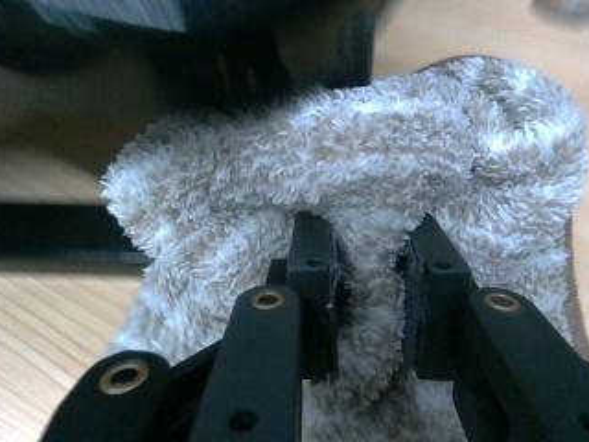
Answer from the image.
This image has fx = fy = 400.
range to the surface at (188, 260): 10.7 cm
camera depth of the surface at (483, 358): 6.1 cm
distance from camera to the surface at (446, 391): 9.0 cm
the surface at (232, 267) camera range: 10.4 cm
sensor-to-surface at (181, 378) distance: 6.3 cm
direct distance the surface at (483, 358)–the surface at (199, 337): 6.9 cm
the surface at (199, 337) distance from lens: 10.4 cm
